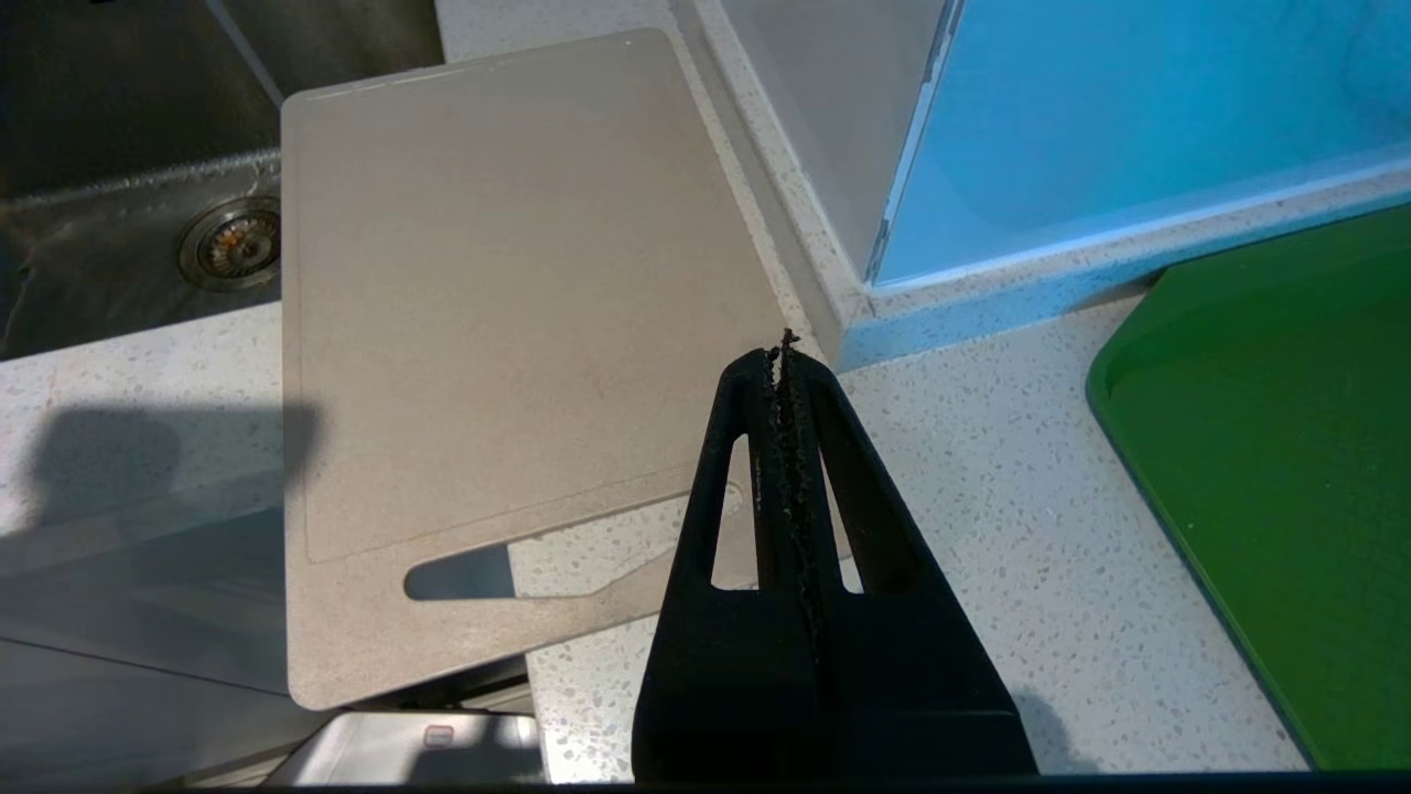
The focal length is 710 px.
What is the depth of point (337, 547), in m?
0.31
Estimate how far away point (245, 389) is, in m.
0.35
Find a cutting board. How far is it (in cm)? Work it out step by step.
Pixel: (495, 298)
Endpoints: (283, 406), (793, 310)
Size in pixels = √((793 - 283)² + (406 - 310)²) = 519 px
Physical size ≈ 25.5 cm
Distance from the camera = focal length × physical size / size in pixels = 710 × 25.5 / 519 = 34.9 cm
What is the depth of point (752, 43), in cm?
38.6
